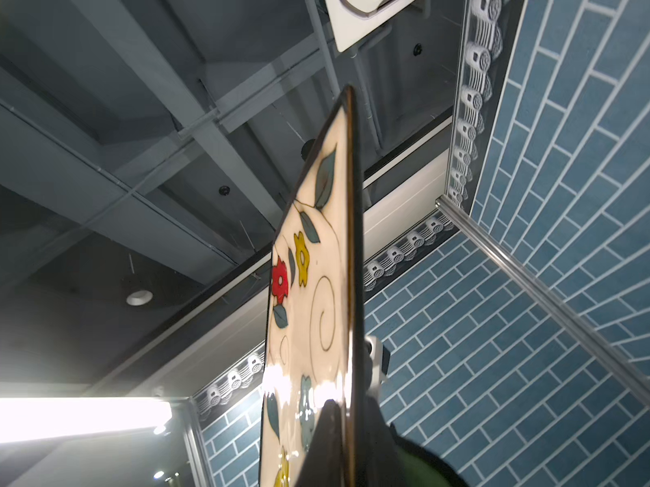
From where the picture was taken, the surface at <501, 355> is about 65.3 cm away.
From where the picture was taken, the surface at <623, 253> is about 43.6 cm away.
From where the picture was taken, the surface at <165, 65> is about 132.3 cm away.
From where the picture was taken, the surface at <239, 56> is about 163.3 cm away.
